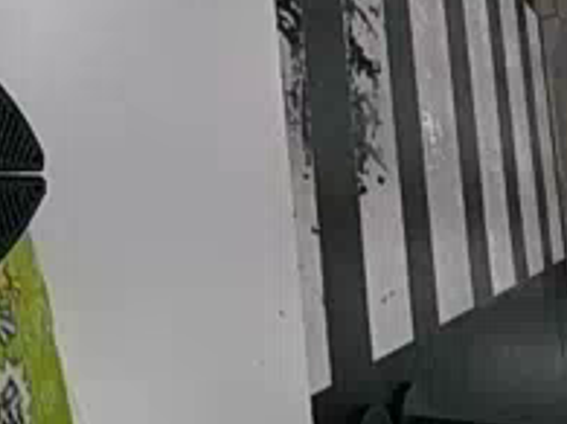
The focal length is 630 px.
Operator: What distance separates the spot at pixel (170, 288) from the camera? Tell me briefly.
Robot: About 41.4 centimetres from the camera.
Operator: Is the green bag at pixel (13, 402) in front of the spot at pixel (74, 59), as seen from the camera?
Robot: Yes
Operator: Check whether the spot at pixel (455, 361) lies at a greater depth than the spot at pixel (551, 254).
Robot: No
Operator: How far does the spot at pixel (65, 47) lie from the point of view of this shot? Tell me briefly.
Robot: 35.2 centimetres, roughly.
